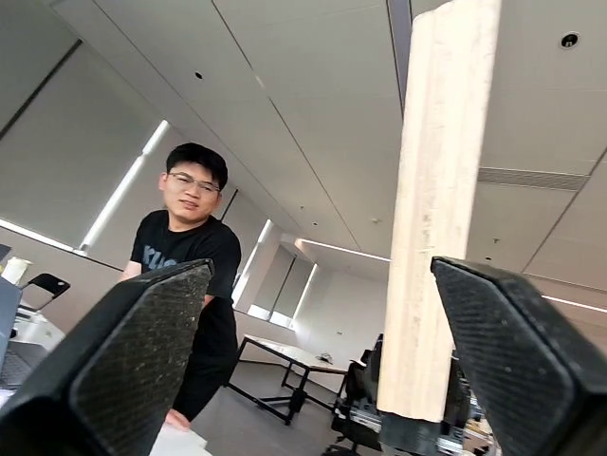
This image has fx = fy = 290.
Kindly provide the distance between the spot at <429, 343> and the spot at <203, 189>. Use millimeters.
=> 923 millimeters.
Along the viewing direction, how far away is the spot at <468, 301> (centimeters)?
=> 7.9 centimeters.
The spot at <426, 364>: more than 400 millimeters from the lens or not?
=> No.
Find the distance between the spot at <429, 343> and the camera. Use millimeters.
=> 197 millimeters.
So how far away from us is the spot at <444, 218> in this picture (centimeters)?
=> 17.8 centimeters.
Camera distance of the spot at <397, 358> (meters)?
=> 0.203 meters.
